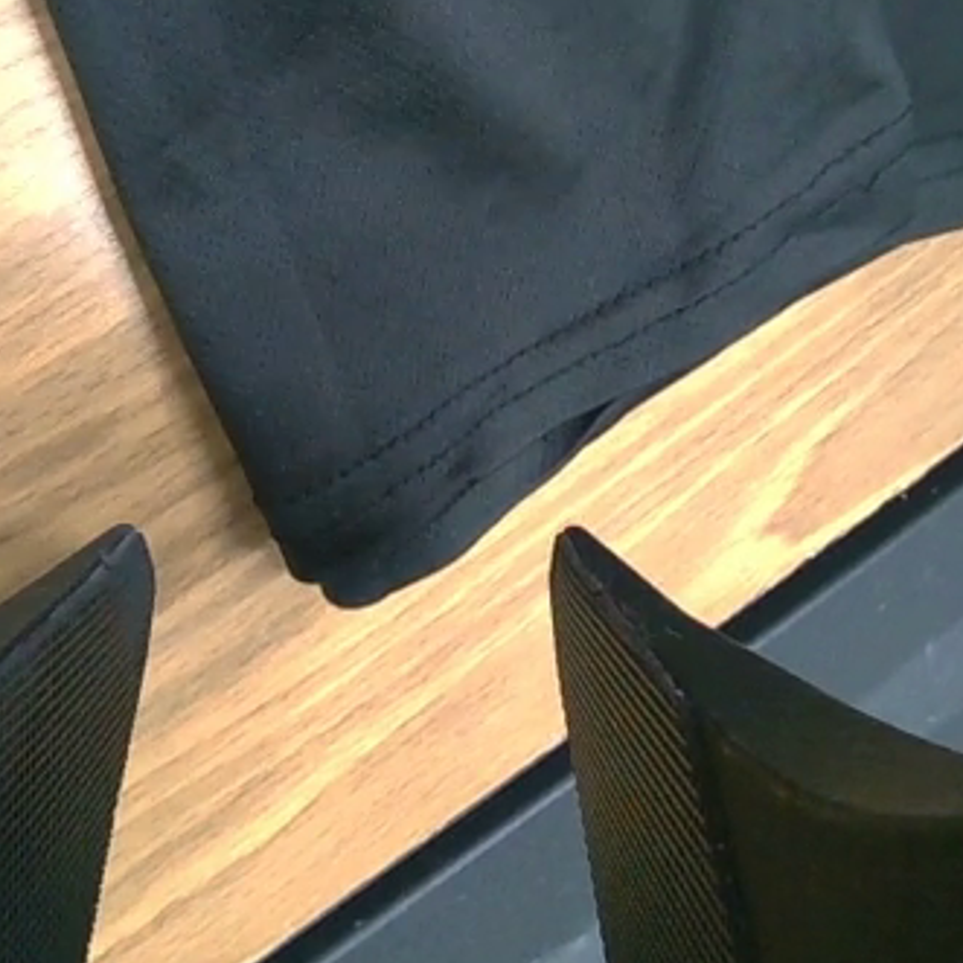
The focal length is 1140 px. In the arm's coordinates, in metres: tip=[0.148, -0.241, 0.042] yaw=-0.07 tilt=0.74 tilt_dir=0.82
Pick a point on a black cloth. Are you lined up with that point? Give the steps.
Black cloth: pixel (516, 39)
Going straight down, the gripper lands at: (272, 494)
Offset right in the picture ≈ 0.043 m
Offset up in the picture ≈ 0.063 m
Picture right, in the arm's axes = (cos(yaw), sin(yaw)) = (cos(-0.07), sin(-0.07)) = (0.998, -0.070)
Picture up, in the arm's axes = (-sin(yaw), cos(yaw)) = (0.070, 0.998)
Move = offset right × picture right + offset up × picture up = 0.043 × (0.998, -0.070) + 0.063 × (0.070, 0.998) = (0.047, 0.060) m
New position = tip + move = (0.148, -0.241) + (0.047, 0.060) = (0.195, -0.181) m
Distance to move = √(0.047² + 0.060²) = 0.076 m
Lined up (within 0.02 m)? 0.076 ≥ 0.02, so no
